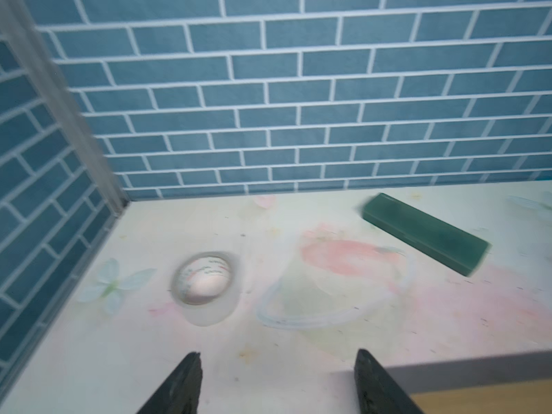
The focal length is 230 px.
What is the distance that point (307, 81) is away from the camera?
454mm

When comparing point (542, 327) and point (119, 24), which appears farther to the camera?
point (119, 24)

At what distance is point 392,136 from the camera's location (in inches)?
20.43

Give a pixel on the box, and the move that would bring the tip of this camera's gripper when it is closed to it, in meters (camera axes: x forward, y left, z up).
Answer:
[526,397], offset (0.110, -0.232, -0.104)

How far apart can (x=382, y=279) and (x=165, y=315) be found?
0.340m

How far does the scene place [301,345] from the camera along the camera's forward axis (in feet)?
0.973

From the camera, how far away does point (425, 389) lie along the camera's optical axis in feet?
0.835

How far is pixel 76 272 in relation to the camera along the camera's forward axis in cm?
45.9

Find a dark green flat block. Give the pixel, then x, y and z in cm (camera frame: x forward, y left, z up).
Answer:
[426,233], at (40.9, -26.6, -4.5)

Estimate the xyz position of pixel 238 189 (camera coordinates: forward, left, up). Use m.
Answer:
(0.592, 0.096, 0.038)

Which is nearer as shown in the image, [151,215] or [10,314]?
[10,314]

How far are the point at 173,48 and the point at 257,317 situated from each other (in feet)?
1.445

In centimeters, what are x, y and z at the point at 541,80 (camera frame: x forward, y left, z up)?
(46.4, -50.4, 22.2)

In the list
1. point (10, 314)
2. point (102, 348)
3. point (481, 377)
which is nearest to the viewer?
point (481, 377)

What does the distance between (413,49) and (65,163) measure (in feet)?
2.214

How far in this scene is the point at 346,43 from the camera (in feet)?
1.380

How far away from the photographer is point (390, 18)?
0.402 metres

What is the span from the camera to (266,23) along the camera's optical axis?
403mm

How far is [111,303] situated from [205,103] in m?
0.369
